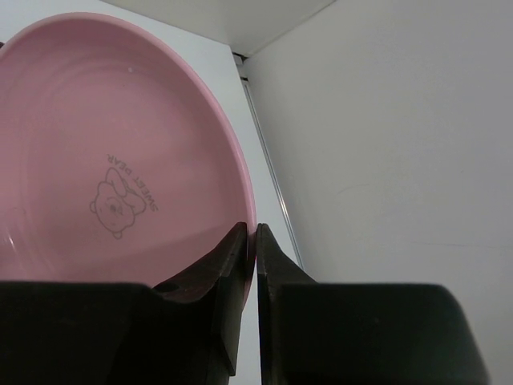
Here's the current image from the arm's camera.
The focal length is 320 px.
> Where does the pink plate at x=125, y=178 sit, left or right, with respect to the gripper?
left
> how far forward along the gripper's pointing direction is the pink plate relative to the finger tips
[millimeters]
39 mm
